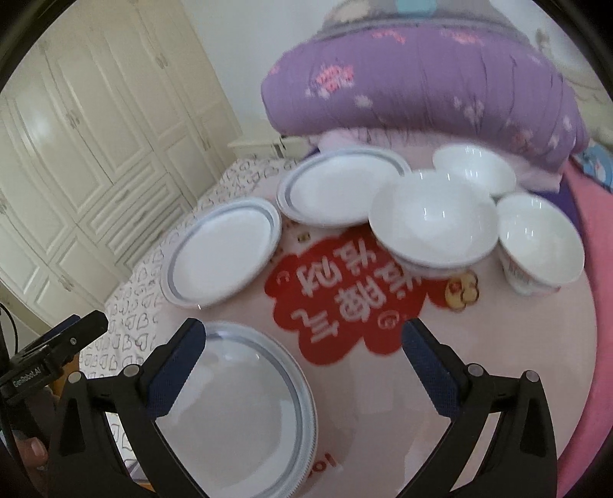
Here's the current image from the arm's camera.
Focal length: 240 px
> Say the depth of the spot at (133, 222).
Roughly 1.420 m.
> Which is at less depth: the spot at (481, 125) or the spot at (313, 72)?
The spot at (481, 125) is the nearer one.
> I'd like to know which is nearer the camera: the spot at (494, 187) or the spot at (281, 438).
It looks like the spot at (281, 438) is nearer.
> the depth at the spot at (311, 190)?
0.384 m, roughly.
